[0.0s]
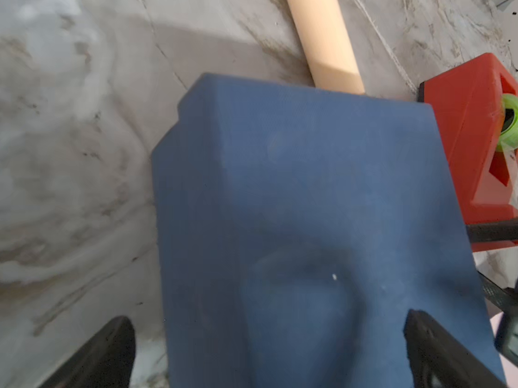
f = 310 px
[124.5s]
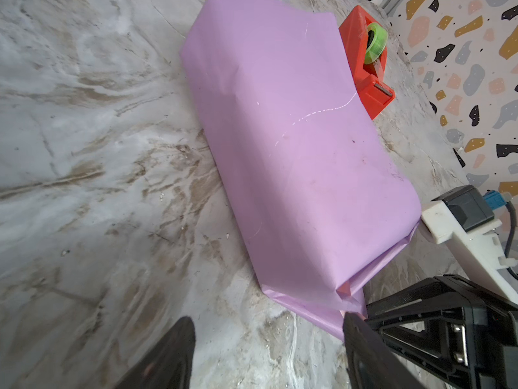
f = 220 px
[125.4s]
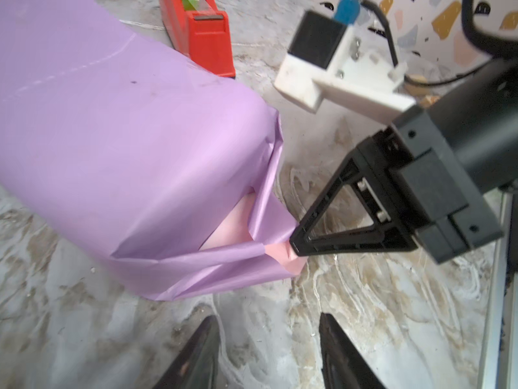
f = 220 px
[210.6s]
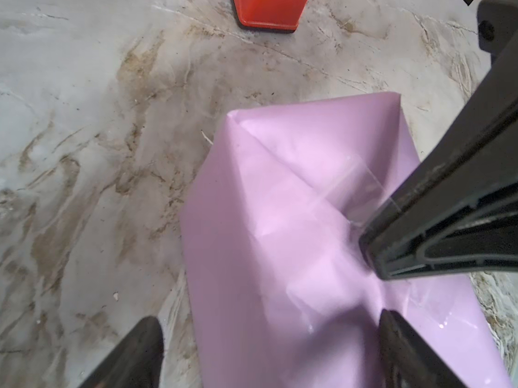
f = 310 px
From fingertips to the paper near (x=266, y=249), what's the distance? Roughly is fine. 0.03 m.
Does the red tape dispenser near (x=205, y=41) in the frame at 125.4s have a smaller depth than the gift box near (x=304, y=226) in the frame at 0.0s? No.
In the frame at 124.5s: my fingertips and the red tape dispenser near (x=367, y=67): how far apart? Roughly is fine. 0.33 m.
